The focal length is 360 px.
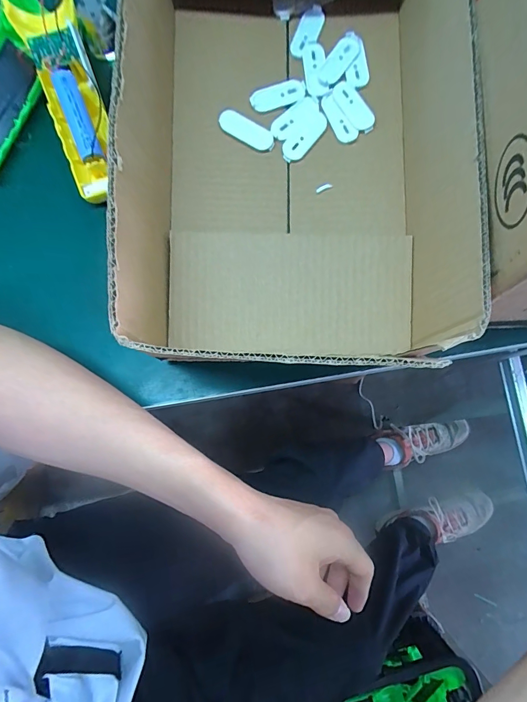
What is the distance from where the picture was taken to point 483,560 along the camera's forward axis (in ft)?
3.03

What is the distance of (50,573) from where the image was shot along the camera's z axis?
1.202 feet

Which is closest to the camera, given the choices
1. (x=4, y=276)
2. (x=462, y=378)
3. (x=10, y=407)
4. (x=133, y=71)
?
(x=10, y=407)

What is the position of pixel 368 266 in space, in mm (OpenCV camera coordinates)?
(88, -64, 302)

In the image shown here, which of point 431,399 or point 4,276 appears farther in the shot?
point 431,399

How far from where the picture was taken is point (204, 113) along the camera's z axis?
352 millimetres

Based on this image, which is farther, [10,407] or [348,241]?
[348,241]

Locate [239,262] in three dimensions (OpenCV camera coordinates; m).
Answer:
(-0.017, -0.066, 0.309)

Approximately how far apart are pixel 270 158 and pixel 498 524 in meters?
1.12

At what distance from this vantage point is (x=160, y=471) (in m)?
0.24

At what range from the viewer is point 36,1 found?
367 mm

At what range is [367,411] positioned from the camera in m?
1.08

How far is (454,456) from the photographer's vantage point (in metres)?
1.02

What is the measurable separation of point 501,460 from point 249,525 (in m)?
1.01

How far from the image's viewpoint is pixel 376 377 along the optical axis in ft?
3.35

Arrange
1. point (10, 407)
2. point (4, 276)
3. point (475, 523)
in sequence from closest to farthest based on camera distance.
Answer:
point (10, 407)
point (4, 276)
point (475, 523)

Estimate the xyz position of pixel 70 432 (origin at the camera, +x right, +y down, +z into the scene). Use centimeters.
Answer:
(-12.6, 5.7, 24.7)

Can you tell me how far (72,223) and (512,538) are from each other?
1207mm

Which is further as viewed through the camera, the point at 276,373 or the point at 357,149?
the point at 357,149

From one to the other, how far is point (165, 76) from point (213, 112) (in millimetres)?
43

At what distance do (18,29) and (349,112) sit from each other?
27.2cm

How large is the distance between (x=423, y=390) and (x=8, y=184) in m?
0.96

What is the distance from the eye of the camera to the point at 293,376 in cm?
29.9
